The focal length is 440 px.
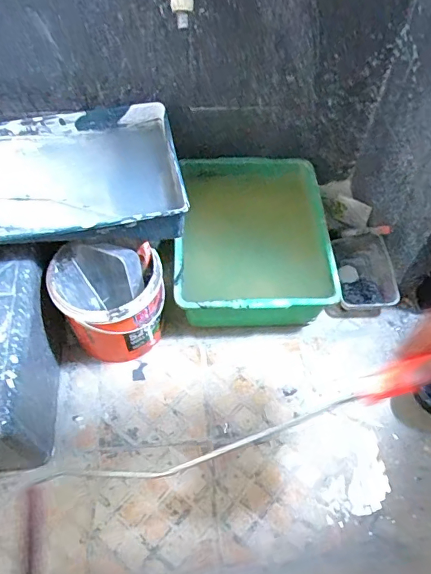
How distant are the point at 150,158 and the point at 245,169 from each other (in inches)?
10.39

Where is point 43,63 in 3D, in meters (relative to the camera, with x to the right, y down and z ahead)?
(-0.309, -0.399, 0.823)

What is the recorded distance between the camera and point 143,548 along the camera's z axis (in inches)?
26.73

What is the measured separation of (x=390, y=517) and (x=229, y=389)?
34.4 centimetres

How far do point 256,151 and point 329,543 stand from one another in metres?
0.785

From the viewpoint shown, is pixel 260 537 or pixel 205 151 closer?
pixel 260 537

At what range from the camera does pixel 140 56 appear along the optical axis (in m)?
0.844

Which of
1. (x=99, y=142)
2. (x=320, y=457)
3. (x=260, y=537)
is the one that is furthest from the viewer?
(x=99, y=142)

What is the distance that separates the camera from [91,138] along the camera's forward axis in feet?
2.824

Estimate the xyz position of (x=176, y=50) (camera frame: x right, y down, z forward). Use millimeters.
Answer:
(-71, -437, 849)

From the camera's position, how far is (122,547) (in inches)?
26.72

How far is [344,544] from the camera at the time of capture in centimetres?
68.5

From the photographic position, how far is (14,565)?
0.660 meters

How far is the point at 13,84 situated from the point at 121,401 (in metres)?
0.625

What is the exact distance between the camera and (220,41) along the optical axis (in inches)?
33.17

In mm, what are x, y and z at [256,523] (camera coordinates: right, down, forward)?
(68, 386, 701)

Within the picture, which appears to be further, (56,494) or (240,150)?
(240,150)

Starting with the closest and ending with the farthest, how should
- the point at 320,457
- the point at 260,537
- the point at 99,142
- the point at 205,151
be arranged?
1. the point at 260,537
2. the point at 320,457
3. the point at 99,142
4. the point at 205,151

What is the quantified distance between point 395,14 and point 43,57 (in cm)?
64.2

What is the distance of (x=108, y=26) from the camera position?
2.599ft

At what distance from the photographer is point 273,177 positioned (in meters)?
1.016

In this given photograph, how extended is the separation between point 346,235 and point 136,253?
0.469 metres

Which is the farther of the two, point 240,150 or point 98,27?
point 240,150
